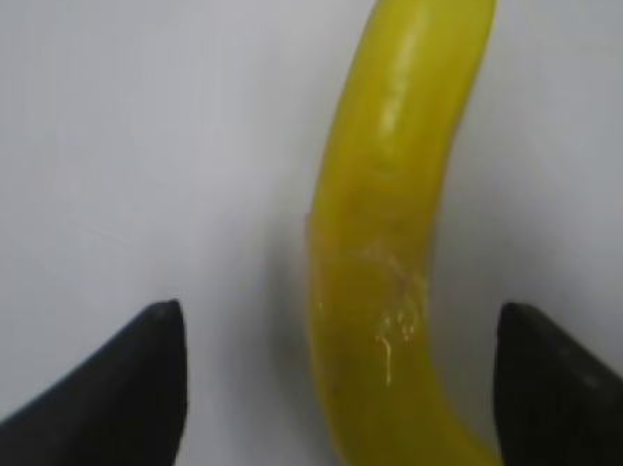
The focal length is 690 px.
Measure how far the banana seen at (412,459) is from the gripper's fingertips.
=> Roughly 54 mm.
